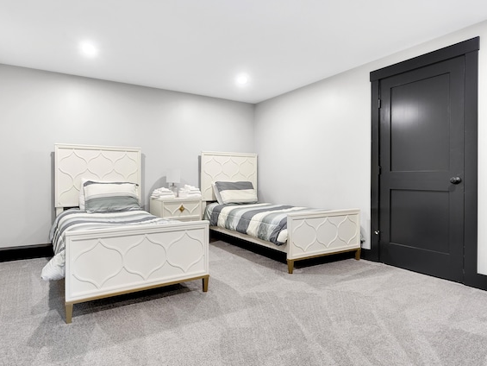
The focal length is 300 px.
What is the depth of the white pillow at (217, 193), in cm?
506.6
